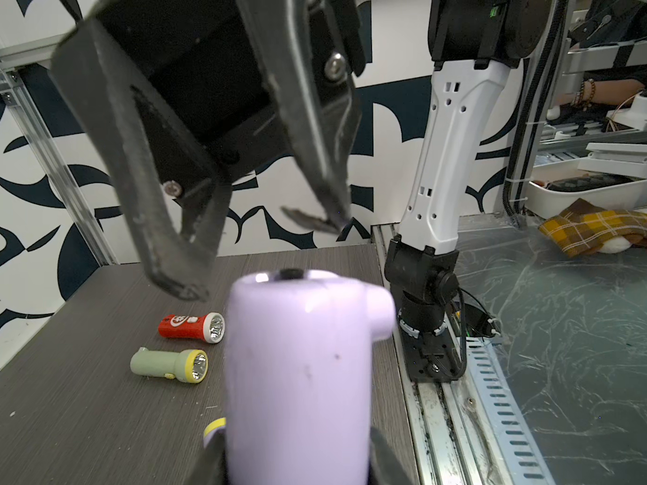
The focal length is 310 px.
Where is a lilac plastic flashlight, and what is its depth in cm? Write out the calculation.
Location: (305, 320)
Edge pixels: (226, 413), (370, 419)
Apparent size = √((370 - 226)² + (419 - 413)²) = 144 px
True size ≈ 3.2 cm
Depth = focal length × true size / apparent size = 310 × 3.2 / 144 = 6.9 cm
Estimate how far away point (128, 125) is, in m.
0.087
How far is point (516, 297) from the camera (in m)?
0.517
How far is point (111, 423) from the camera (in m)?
0.456
